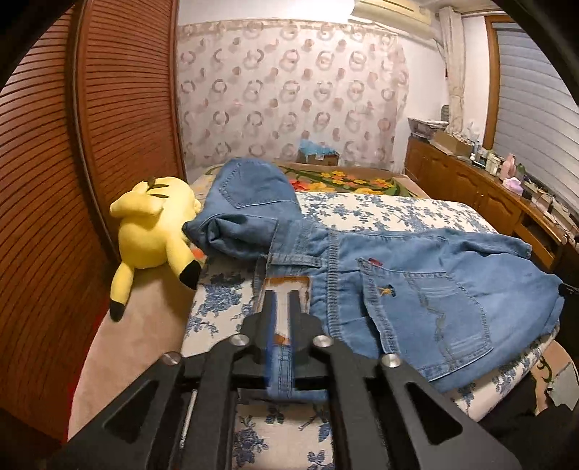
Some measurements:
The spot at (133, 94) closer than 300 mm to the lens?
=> No.
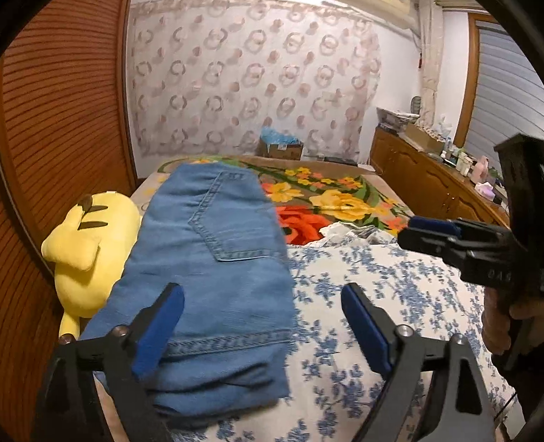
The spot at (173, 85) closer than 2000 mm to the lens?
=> Yes.
